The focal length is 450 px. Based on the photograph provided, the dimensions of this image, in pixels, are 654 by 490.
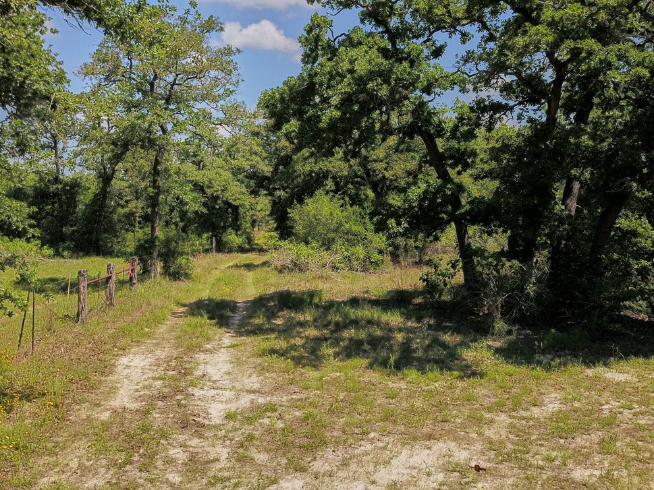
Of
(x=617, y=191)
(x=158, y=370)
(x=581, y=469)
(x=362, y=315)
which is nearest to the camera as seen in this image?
(x=581, y=469)

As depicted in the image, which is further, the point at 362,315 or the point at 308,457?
the point at 362,315

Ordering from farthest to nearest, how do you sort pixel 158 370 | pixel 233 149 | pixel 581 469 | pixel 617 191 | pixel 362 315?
pixel 233 149 → pixel 362 315 → pixel 617 191 → pixel 158 370 → pixel 581 469

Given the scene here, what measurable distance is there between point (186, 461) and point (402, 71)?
9681 millimetres

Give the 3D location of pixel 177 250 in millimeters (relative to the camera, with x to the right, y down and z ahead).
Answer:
(-6517, 213, 19705)

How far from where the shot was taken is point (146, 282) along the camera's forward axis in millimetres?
17420

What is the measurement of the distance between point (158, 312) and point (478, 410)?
30.6ft

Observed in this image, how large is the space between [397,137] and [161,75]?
986 cm

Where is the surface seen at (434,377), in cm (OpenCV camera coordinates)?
(199, 244, 856)

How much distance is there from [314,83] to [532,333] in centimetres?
894

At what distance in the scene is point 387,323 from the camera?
1249 cm

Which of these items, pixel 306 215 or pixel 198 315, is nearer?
pixel 198 315

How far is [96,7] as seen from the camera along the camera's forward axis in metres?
6.64

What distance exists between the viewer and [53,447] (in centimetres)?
560

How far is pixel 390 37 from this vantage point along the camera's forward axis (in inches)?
514

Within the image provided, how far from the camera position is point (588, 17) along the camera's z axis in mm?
9535

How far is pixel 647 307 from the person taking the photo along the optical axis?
1106cm

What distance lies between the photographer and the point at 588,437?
6120 millimetres

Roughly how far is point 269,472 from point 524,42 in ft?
30.9

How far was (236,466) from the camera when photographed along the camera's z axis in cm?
544

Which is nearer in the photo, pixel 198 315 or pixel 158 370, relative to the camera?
pixel 158 370

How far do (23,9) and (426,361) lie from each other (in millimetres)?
8954

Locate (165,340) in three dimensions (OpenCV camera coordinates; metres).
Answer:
(-3.89, 2.29, 10.93)
